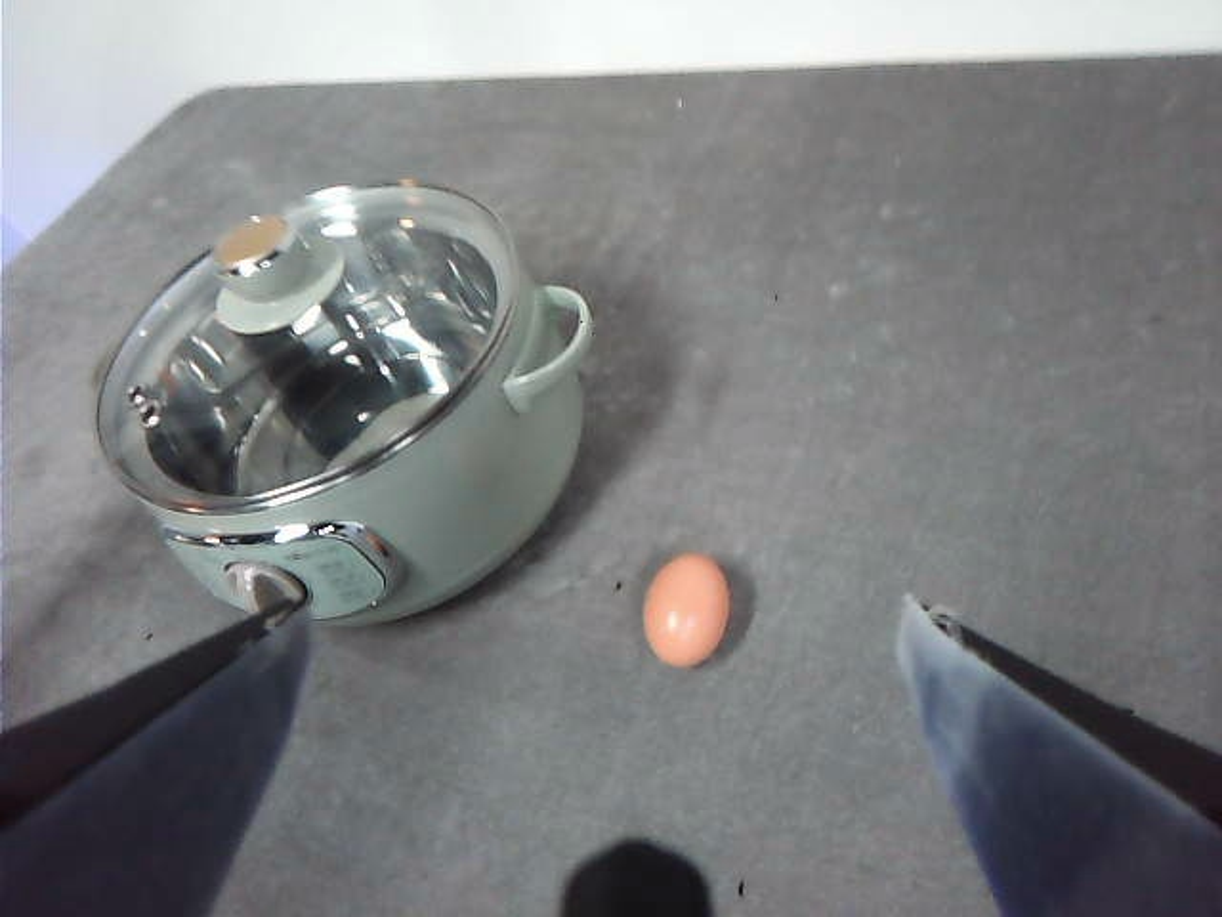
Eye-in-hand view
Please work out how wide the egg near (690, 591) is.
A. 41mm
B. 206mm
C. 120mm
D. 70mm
A. 41mm
